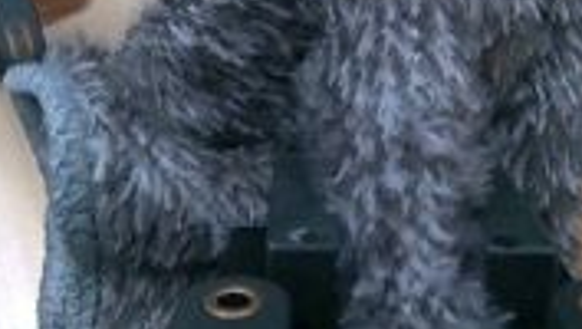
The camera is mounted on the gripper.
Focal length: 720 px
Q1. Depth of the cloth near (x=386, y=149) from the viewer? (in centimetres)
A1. Looks like 7.9 cm.

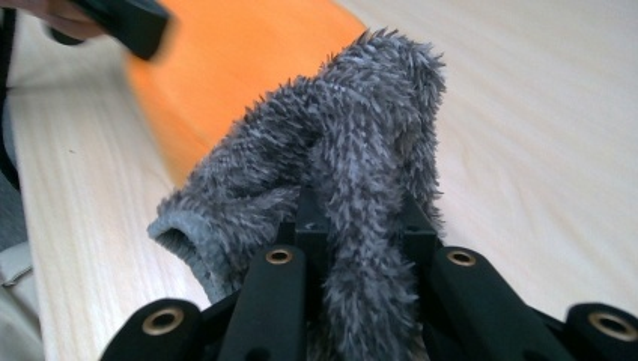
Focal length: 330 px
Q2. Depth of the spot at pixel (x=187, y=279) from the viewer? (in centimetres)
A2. Looks like 16.6 cm.

